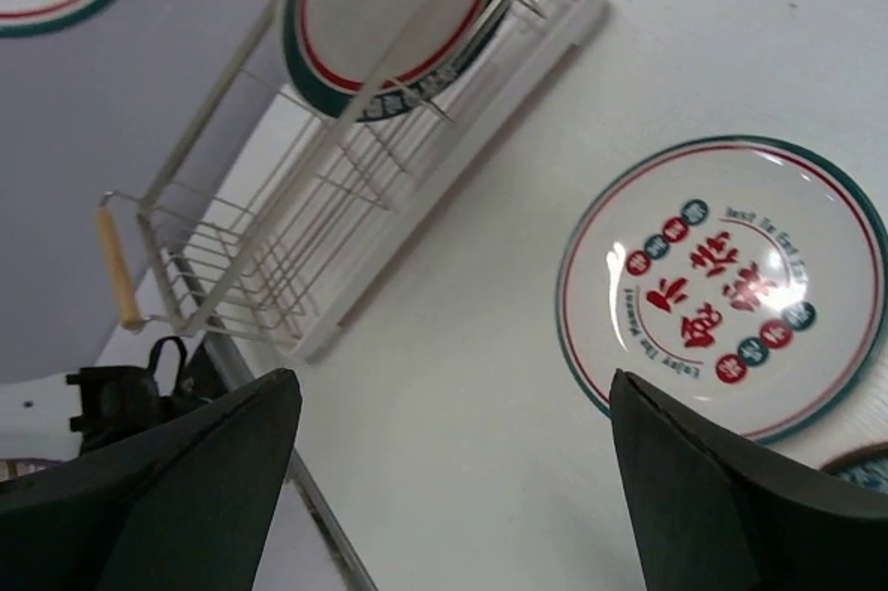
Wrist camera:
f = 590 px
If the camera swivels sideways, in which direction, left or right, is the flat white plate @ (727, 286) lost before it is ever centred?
left

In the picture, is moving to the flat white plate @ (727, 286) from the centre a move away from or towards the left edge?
away from

